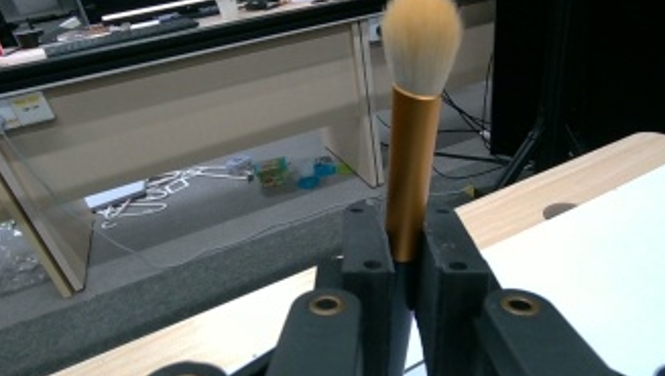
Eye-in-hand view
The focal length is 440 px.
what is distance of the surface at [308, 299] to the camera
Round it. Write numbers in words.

three inches

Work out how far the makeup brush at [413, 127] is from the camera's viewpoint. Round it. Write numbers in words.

three inches

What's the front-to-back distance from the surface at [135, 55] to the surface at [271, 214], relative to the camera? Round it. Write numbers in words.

thirty-four inches

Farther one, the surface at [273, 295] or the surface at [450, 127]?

the surface at [450, 127]

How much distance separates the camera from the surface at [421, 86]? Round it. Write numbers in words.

three inches

